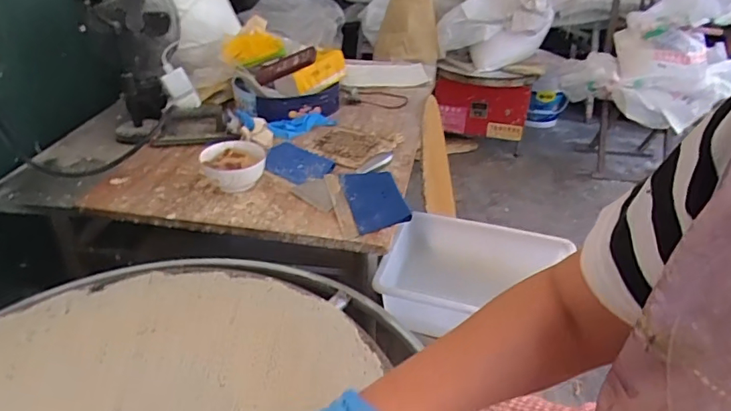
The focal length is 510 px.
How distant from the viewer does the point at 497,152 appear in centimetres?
216.9

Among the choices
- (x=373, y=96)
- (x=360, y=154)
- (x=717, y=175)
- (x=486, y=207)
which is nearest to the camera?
(x=717, y=175)

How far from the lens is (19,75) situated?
118.9cm

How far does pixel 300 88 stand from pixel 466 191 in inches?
38.78

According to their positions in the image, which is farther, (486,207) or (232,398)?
(486,207)

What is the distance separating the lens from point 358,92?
4.436 ft

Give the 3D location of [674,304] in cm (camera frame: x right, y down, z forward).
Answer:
(15.8, 5.0, 25.9)

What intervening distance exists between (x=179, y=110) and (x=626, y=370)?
1.060 meters

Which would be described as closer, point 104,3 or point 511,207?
point 104,3

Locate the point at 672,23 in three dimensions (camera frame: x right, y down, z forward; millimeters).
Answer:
(1062, -629, 1751)

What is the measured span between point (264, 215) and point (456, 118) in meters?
1.474

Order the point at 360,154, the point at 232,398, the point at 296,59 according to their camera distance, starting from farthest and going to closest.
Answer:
the point at 296,59 > the point at 360,154 > the point at 232,398

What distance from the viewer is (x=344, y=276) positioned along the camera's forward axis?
1.073 metres

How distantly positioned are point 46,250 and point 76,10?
55.0 cm

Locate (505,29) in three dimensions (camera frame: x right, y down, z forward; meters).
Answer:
(0.509, -0.641, 1.846)

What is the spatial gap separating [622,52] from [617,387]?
5.993 ft

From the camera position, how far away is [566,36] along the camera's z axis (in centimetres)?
219.6

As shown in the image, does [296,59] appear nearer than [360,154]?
No

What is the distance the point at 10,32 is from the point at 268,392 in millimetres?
1082

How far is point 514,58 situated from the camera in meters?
1.932

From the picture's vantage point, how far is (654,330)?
27.3 cm

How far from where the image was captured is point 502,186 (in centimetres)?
200.1

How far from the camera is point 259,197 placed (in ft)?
3.032
